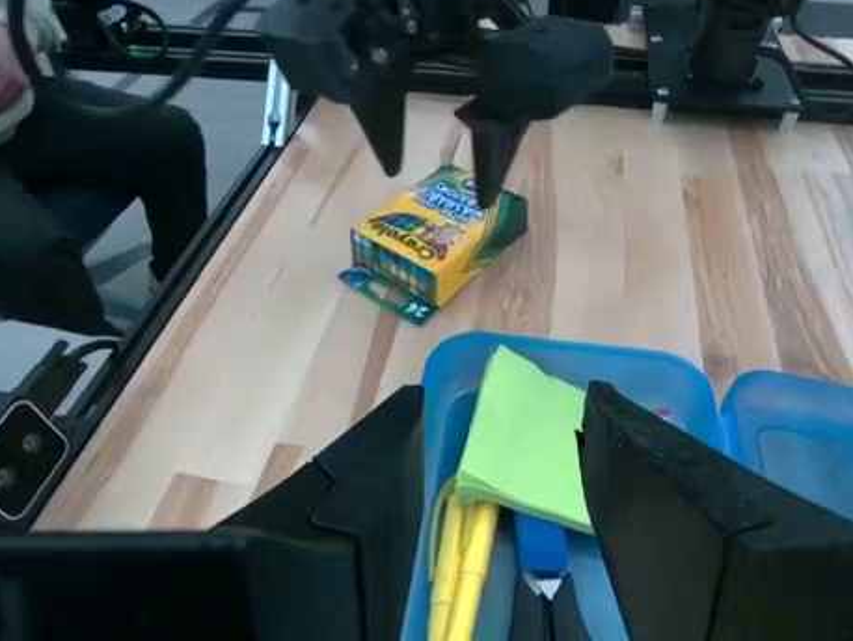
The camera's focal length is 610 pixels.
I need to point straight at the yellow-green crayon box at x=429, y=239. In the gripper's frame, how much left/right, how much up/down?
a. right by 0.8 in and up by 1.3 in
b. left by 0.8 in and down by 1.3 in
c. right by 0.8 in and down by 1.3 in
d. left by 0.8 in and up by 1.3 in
b
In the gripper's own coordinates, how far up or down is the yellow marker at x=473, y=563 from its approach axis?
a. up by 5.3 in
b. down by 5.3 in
b
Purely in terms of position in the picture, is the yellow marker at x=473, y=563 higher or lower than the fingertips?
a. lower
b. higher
a
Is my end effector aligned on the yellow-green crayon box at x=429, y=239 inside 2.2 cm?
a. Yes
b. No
b
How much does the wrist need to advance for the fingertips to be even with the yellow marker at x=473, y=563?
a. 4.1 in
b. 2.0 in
a
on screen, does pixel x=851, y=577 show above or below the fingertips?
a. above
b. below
b
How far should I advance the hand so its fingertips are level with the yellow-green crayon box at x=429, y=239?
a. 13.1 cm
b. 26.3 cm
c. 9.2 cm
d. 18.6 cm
b
